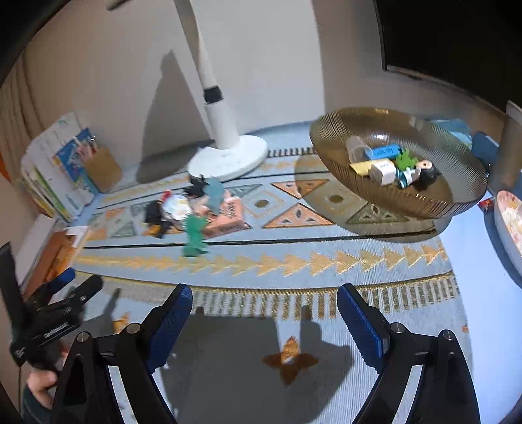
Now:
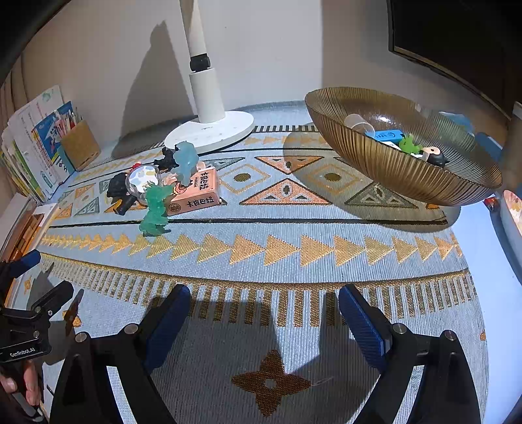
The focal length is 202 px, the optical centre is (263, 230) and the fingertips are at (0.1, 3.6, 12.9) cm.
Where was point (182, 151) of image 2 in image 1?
[211, 186]
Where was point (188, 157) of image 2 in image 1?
[217, 191]
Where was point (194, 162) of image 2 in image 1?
[221, 194]
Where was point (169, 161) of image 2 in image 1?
[197, 190]
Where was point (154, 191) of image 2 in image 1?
[192, 221]
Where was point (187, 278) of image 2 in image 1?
[225, 288]
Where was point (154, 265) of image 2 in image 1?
[197, 280]
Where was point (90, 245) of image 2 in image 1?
[133, 265]
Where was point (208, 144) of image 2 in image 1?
[230, 173]
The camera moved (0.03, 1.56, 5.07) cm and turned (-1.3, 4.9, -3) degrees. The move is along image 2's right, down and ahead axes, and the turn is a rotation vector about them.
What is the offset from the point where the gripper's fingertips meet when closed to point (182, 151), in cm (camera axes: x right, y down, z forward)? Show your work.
Match in image 1: (211, 186)
Lens distortion: too large to triangulate
Depth ≈ 18.4 cm
Right of the camera ≈ -8.3 cm
Down from the camera ≈ -8.1 cm
Offset = (right, down, depth) - fingertips = (-8.3, -8.1, 18.4) - (0.1, 3.6, 12.9) = (-8.4, -11.7, 5.5) cm
Would the fingertips close on that exact spot? no
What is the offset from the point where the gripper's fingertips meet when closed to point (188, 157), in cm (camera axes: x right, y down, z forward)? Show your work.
Match in image 1: (217, 191)
Lens distortion: too large to triangulate
Depth ≈ 18.3 cm
Right of the camera ≈ -7.5 cm
Down from the camera ≈ -7.4 cm
Offset = (right, down, depth) - fingertips = (-7.5, -7.4, 18.3) - (0.1, 3.6, 12.9) = (-7.6, -11.0, 5.4) cm
Would the fingertips close on that exact spot? no
